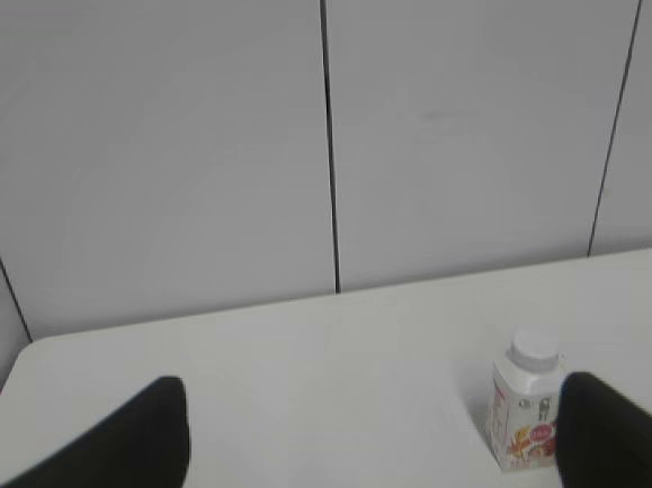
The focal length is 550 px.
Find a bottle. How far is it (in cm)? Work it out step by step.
Pixel: (529, 373)
Opposite edges: (517, 469), (534, 330)
Span in pixels = √((534 − 517)² + (469 − 330)²) = 140 px
Physical span ≈ 11.7 cm
Distance = focal length × physical span / span in pixels = 550 × 11.7 / 140 = 46.0 cm
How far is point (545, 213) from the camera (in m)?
0.720
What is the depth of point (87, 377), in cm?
57.7
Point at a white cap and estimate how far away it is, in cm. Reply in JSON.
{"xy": [534, 349], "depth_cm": 42.0}
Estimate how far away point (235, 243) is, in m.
0.645
